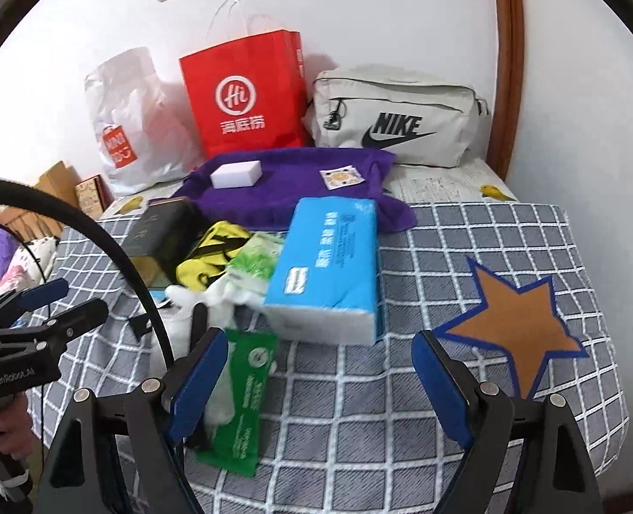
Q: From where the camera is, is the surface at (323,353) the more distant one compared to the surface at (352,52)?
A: nope
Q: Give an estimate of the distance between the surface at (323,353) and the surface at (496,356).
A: 16 centimetres
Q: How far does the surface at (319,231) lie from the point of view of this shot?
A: 26 centimetres
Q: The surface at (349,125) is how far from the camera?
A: 45 centimetres
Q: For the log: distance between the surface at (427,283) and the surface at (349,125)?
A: 33 centimetres
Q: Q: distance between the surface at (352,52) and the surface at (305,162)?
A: 31 centimetres
